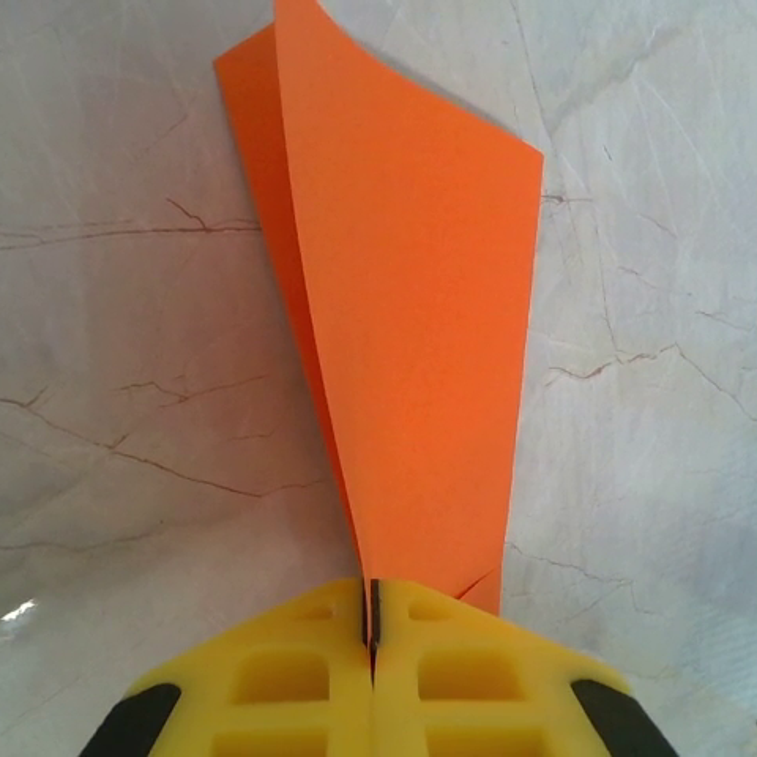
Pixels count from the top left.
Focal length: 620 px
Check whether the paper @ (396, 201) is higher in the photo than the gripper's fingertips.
yes

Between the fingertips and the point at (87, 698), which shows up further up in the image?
the fingertips

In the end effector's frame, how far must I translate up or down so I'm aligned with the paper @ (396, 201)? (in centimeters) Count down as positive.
-5.1

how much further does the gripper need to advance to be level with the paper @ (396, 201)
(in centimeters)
5.7

